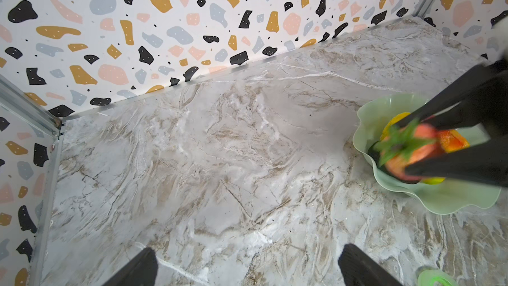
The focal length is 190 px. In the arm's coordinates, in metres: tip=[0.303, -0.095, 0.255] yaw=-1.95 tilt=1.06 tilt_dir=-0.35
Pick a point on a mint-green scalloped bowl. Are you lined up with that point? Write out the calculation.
Mint-green scalloped bowl: pixel (449, 203)
Going straight down, the gripper lands at: (254, 277)
Error right in the image ≈ 0.304 m
Error up in the image ≈ 0.086 m
Image right, in the arm's axes = (cos(yaw), sin(yaw)) = (cos(-1.95), sin(-1.95)) = (-0.370, -0.929)
Image up, in the arm's axes = (-sin(yaw), cos(yaw)) = (0.929, -0.370)
Move = error right * image right + error up * image up = 0.304 * (-0.370, -0.929) + 0.086 * (0.929, -0.370) = (-0.033, -0.314) m
Target = tip + move = (0.303, -0.095) + (-0.033, -0.314) = (0.270, -0.409) m
Distance to move = sqrt((-0.033)^2 + (-0.314)^2) = 0.316 m
Lined up (within 0.02 m)? 0.316 >= 0.02, so no
